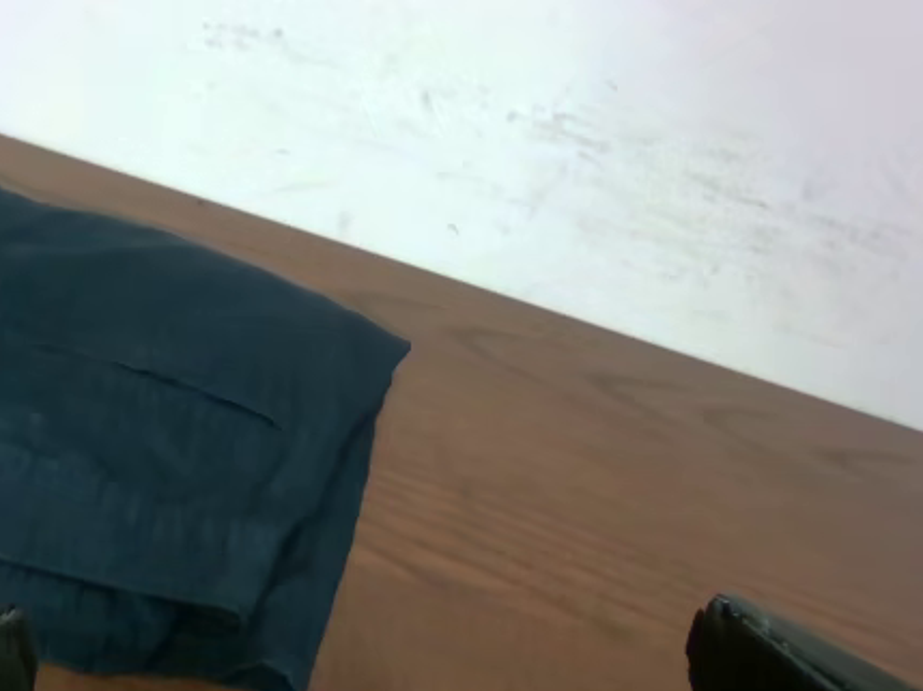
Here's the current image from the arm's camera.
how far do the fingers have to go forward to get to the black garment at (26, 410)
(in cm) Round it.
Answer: Looks like 17 cm.
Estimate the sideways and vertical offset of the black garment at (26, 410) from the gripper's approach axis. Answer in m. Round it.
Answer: It's 0.13 m to the left and 0.05 m down in the gripper's frame.
